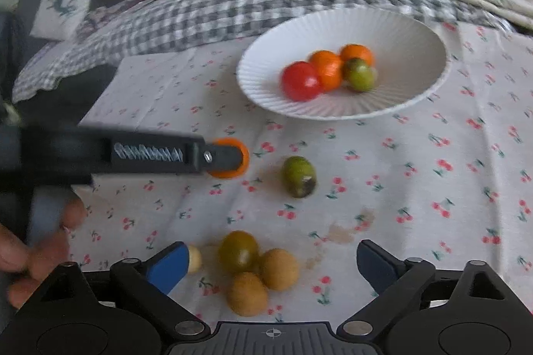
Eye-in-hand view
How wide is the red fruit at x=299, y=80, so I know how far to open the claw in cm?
3.4 centimetres

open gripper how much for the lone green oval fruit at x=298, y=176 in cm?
2.5 centimetres

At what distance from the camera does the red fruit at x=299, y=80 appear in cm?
23.2 centimetres

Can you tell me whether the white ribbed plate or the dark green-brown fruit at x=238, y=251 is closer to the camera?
the dark green-brown fruit

